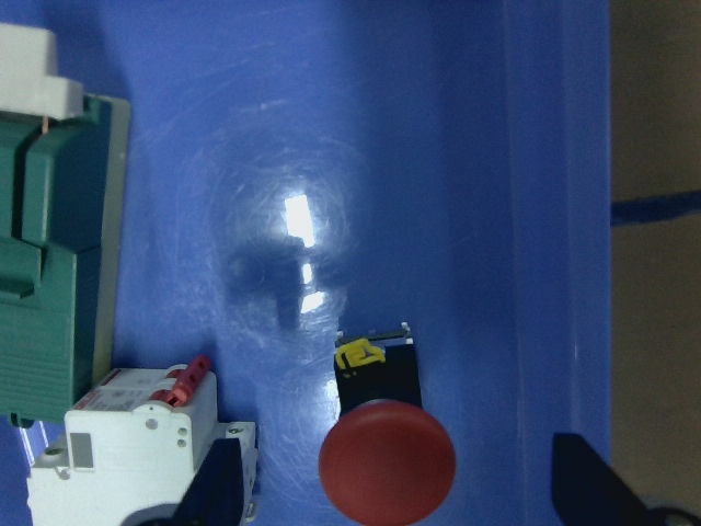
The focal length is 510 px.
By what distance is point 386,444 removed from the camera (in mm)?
131

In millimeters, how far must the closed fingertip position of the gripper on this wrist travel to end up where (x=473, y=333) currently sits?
60

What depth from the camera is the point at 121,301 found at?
7.65 inches

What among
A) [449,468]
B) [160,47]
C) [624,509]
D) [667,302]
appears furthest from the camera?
[667,302]

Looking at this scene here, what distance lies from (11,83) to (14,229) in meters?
0.04

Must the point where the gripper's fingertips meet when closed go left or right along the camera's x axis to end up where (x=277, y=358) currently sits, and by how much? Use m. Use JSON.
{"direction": "left", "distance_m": 0.042}

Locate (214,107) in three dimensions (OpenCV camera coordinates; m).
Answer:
(-0.049, -0.055, 0.178)

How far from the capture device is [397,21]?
6.80 inches

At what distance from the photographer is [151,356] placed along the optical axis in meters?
0.20

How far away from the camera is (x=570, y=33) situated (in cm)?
17.2

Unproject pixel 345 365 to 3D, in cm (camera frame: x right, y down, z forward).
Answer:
(-0.3, 3.5, 18.0)

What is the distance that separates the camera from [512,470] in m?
0.21

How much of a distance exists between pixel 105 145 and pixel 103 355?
0.08m

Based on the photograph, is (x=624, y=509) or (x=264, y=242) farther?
(x=264, y=242)

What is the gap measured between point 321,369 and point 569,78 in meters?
0.14

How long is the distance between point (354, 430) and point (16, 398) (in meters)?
0.12

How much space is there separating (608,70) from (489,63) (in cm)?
4.2

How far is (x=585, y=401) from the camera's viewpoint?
202mm

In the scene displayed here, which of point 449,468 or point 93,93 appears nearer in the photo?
point 449,468

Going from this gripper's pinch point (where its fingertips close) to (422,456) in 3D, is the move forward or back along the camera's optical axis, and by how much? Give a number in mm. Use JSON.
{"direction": "back", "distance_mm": 28}

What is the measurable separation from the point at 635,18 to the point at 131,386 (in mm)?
221

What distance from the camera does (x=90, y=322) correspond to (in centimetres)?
18.0

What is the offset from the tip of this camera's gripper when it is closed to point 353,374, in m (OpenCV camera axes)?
(-0.013, -0.020, 0.016)

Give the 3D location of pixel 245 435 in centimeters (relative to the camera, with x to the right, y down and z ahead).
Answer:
(-4.2, 6.7, 19.9)

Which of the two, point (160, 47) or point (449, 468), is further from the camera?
point (160, 47)

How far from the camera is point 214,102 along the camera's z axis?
17.8 centimetres

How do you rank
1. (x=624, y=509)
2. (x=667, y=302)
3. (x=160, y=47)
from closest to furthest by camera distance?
(x=624, y=509) < (x=160, y=47) < (x=667, y=302)
